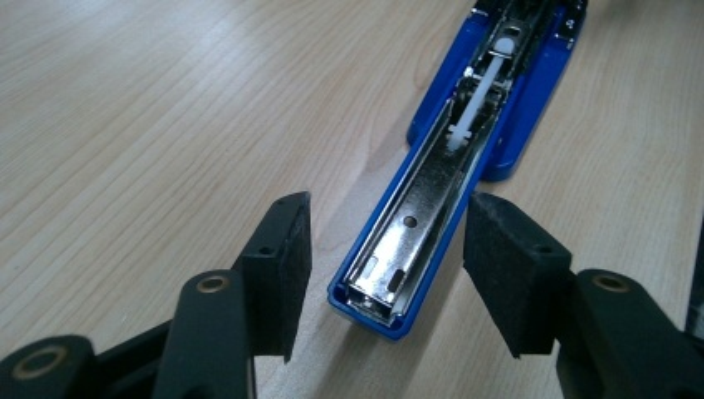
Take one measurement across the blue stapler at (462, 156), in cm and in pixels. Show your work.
Real size ≈ 4.5 cm
Endpoints: (409, 129), (504, 178)
Size in the image = √((504 - 409)² + (178 - 129)²) = 107 px
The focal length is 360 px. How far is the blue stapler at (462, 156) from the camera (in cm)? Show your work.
Depth = focal length · real size / size in the image = 360 · 4.5 / 107 = 15.1 cm
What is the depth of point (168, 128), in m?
0.180
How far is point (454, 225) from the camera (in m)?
0.111
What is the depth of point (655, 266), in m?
0.137
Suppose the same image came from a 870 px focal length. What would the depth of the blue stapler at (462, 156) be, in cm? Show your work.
Depth = focal length · real size / size in the image = 870 · 4.5 / 107 = 36.6 cm
